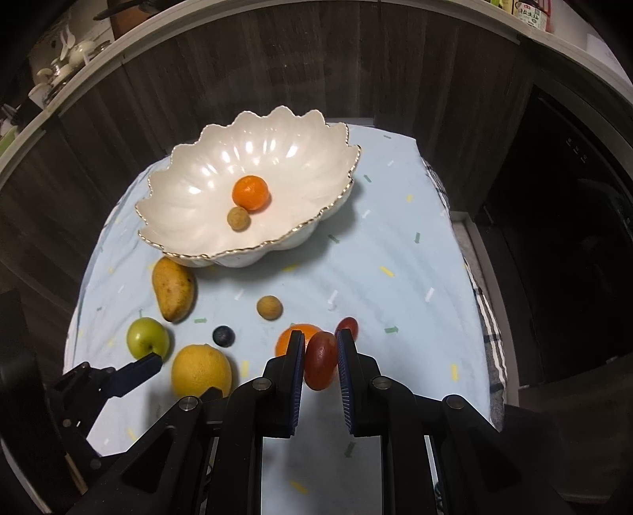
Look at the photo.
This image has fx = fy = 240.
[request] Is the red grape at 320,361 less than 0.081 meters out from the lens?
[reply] No
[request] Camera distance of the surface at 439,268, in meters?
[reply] Maybe 0.228 meters.
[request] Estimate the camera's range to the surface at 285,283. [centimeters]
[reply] 24.2 centimeters.
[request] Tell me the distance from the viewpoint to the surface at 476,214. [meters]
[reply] 0.708 meters from the camera.
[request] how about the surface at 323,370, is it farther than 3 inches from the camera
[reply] Yes
